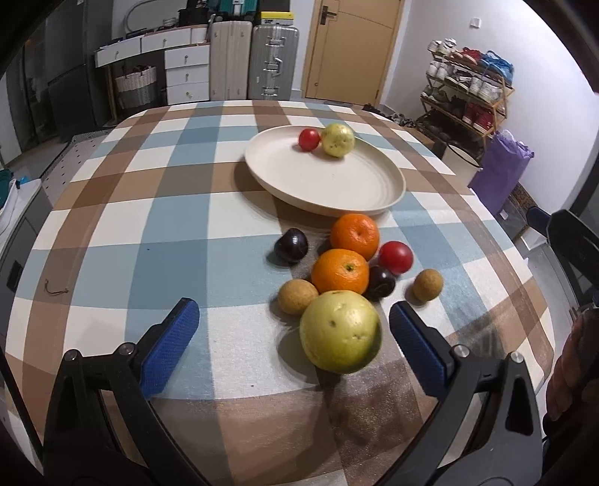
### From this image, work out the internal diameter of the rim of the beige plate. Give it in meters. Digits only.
0.181

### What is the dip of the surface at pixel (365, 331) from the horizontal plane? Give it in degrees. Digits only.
21

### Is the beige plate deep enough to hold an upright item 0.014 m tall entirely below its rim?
Yes.

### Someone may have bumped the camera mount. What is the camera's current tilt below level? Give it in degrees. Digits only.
49

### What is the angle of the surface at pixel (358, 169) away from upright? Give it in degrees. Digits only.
88

